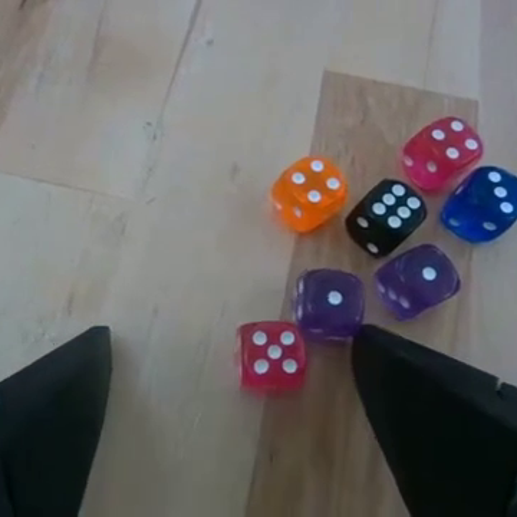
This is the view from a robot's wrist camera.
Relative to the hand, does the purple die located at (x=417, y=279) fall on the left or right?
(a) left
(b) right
(b) right
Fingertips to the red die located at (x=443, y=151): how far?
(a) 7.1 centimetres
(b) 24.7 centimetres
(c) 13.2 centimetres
(a) 7.1 centimetres
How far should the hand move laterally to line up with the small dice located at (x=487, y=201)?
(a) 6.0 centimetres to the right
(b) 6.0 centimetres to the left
(a) 6.0 centimetres to the right
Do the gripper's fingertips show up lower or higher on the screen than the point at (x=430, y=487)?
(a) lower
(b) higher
(b) higher
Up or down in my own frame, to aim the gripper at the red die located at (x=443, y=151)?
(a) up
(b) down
(a) up
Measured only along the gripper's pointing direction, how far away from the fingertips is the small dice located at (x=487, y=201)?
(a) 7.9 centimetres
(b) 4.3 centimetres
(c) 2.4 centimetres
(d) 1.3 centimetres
(d) 1.3 centimetres
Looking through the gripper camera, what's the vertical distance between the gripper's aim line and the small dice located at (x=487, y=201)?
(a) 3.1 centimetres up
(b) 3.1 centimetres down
(a) 3.1 centimetres up
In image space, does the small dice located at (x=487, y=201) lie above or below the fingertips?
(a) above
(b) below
(a) above
